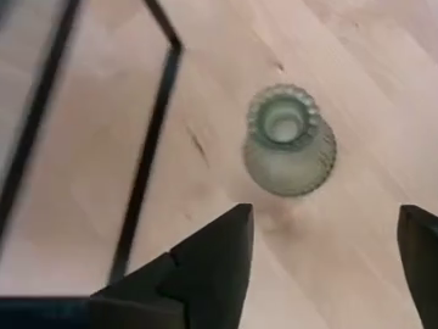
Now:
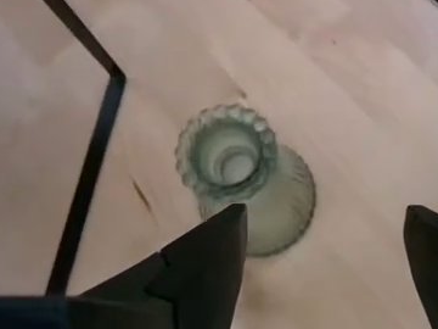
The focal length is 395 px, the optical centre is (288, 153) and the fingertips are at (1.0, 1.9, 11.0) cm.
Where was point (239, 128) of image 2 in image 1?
[292, 101]
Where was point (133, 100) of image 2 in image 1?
[188, 66]
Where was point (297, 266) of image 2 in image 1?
[320, 206]
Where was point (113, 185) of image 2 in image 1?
[174, 134]
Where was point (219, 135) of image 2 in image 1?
[276, 106]
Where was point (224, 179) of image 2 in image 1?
[274, 136]
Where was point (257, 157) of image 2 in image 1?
[303, 124]
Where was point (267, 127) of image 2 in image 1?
[312, 103]
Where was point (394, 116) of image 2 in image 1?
[400, 90]
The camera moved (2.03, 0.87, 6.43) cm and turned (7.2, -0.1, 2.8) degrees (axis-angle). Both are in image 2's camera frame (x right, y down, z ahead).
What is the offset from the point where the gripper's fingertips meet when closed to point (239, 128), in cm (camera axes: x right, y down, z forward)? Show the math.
Same point in image 1: (292, 101)
Lens distortion: small
Without the rotation = (292, 101) rotated by (-7.2, 0.1, -2.8) degrees = (291, 151)
Parallax in x = 291 - 239 = 52 px
Pixels from centre = 291 - 288 = 3 px
Depth = (focal length · move right - pixels from centre · move ahead) / parallax = (395 · 2.03 - 3 · 6.43) / 52 = (801.85 - 19.29) / 52 = 782.56 / 52 = 15.0 cm
Right of the camera = (x - centre x) · depth / focal length = (239 - 288) · 15.0 / 395 = -1.9 cm
Down from the camera = (y - centre y) · depth / focal length = (128 - 153) · 15.0 / 395 = -0.9 cm
Offset = (right, down, depth) - fingertips = (-1.9, -0.9, 15.0) - (1.0, 1.9, 11.0) = (-2.9, -2.8, 4.0) cm
If I closed now, would that point be between the fingertips? no
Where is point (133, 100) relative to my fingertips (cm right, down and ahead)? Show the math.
Same point in image 1: (188, 66)
Lens distortion: small
Without the rotation = (188, 66) rotated by (-7.2, 0.1, -2.8) degrees = (188, 122)
Parallax in x = 188 - 133 = 55 px
Pixels from centre = 188 - 288 = -100 px
Depth = (focal length · move right - pixels from centre · move ahead) / parallax = (395 · 2.03 - (-100) · 6.43) / 55 = (801.85 - (-643)) / 55 = 1444.85 / 55 = 26.3 cm
Right of the camera = (x - centre x) · depth / focal length = (133 - 288) · 26.3 / 395 = -10.3 cm
Down from the camera = (y - centre y) · depth / focal length = (100 - 153) · 26.3 / 395 = -3.5 cm
Offset = (right, down, depth) - fingertips = (-10.3, -3.5, 26.3) - (1.0, 1.9, 11.0) = (-11.3, -5.4, 15.3) cm
If I closed now, would that point be between the fingertips? no
